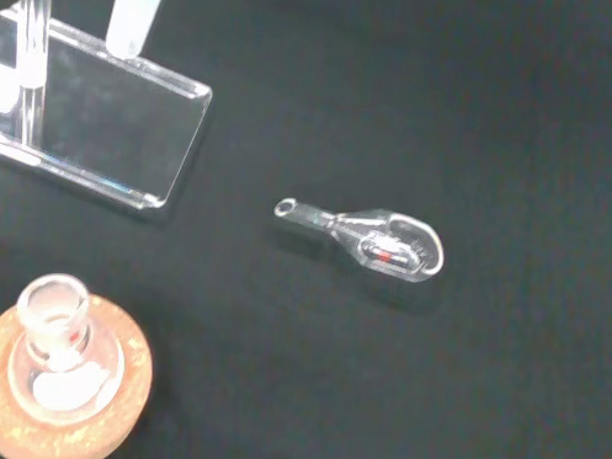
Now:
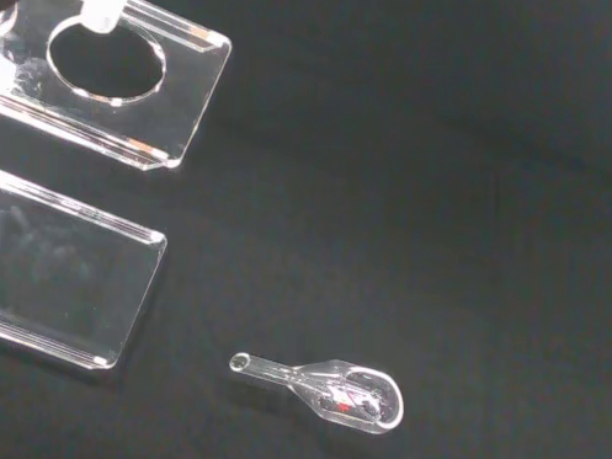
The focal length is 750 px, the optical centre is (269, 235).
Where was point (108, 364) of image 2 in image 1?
[157, 204]
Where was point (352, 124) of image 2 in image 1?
out of view
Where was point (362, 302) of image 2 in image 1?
[401, 162]
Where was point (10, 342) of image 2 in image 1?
[62, 178]
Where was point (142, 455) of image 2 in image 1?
[192, 287]
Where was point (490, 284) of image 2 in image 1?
[527, 153]
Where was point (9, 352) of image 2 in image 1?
[62, 186]
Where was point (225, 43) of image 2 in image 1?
out of view
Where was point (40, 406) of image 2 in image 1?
[93, 237]
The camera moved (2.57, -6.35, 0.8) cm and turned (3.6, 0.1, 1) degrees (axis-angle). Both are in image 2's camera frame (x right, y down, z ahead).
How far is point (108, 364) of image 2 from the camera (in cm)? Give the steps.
Match in image 1: (157, 204)
Lens distortion: small
With the camera's turn undone = (157, 204) rotated by (-3.6, -0.1, -1) degrees = (156, 253)
Disparity in y = 253 − 364 = -111 px
Pixels from centre = 253 − 235 = 18 px
Depth = (focal length × move down − pixels from centre × move ahead) / disparity = (750 × (-6.35) − 18 × 0.8) / (-111) = (-4762.5 − 14.4) / (-111) = -4776.9 / (-111) = 43.0 cm
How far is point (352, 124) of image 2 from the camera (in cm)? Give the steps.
Match in image 1: out of view, so can't triangulate
Estimated depth ≈ 58.3 cm
